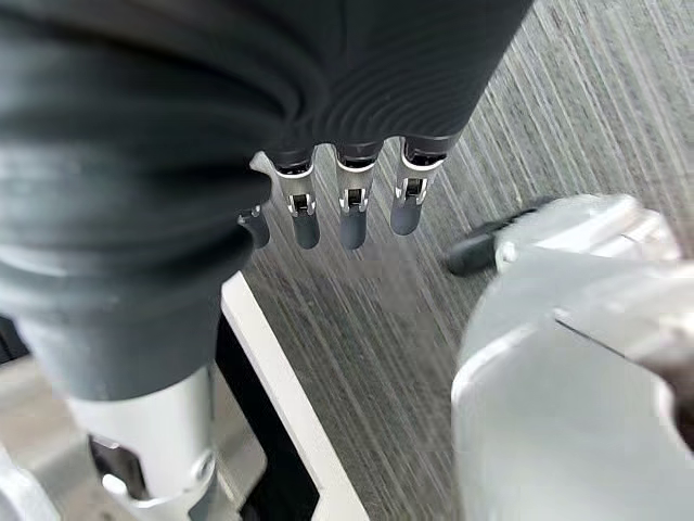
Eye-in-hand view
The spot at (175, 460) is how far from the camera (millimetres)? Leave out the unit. 94
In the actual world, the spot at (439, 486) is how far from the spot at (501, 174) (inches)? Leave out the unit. 24.9
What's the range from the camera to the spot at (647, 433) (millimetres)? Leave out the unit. 129
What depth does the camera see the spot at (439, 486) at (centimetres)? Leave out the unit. 72.5
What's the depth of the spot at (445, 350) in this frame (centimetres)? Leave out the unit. 64.1
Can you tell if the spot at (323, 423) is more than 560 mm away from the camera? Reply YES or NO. YES
